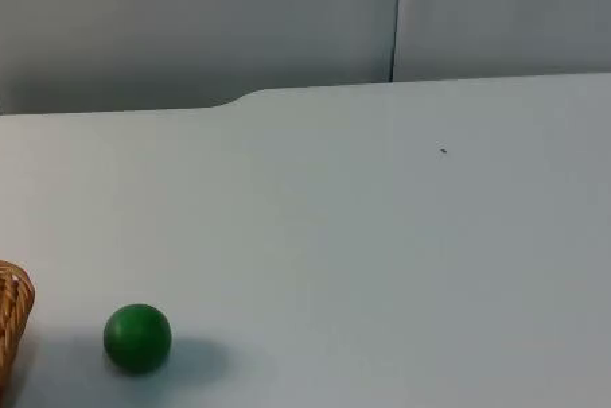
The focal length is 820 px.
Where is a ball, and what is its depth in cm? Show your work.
Location: (136, 338)
Edge pixels: (137, 304), (137, 376)
Apparent size = 376 - 304 = 72 px
Real size ≈ 4.7 cm
Distance = focal length × real size / apparent size = 820 × 4.7 / 72 = 53.5 cm
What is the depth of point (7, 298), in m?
0.51
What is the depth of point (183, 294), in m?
0.59
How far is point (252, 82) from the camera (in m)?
0.85
